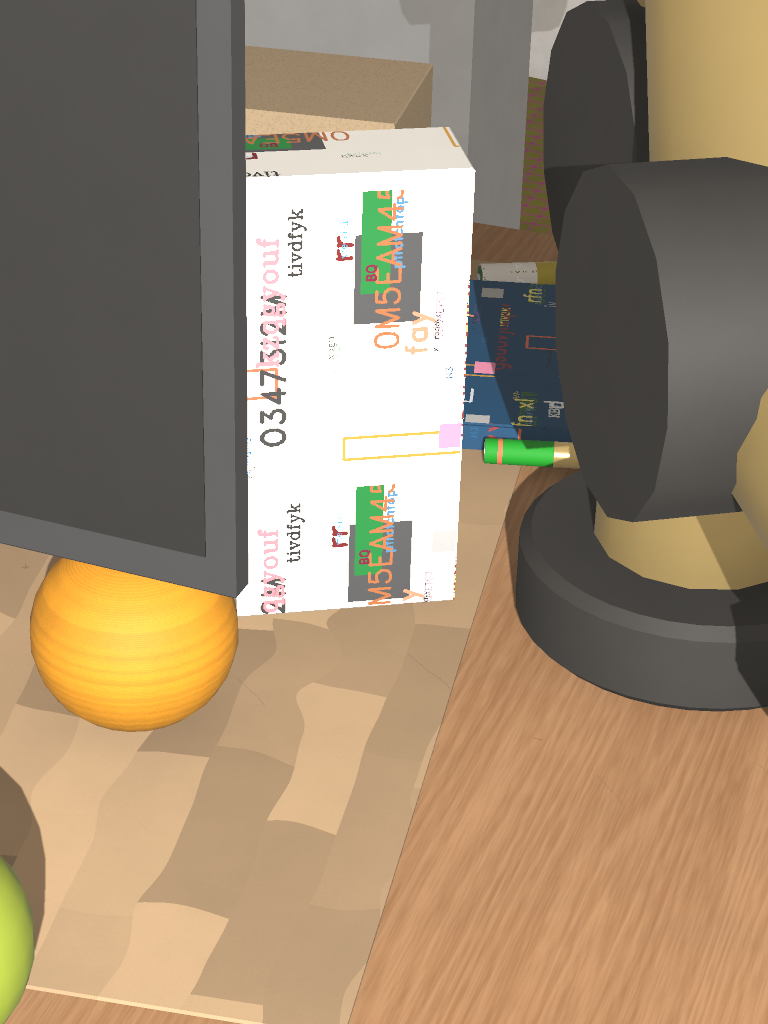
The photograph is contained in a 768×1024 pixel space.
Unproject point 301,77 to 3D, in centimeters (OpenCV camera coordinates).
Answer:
(-4.0, -20.9, 107.4)

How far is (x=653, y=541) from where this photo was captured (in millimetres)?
769

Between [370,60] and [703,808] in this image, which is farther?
[370,60]

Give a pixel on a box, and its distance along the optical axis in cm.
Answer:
(355, 366), 76.7 cm

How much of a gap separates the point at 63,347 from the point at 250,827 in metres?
0.19

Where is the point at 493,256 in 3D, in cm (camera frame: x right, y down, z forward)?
(5.4, -12.6, 110.1)

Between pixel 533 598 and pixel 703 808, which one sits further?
pixel 533 598

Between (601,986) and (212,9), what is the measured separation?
301 mm

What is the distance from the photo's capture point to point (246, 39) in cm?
292.5

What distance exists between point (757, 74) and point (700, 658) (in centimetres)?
22.4

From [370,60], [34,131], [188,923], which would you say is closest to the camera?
[34,131]

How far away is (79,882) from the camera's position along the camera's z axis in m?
0.68

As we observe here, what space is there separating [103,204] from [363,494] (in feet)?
0.81

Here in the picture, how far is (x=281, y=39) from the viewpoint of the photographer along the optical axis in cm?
290.8

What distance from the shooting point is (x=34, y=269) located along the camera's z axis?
586 millimetres

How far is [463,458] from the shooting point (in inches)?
36.16

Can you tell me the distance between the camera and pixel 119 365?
1.935ft

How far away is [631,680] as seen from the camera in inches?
30.16
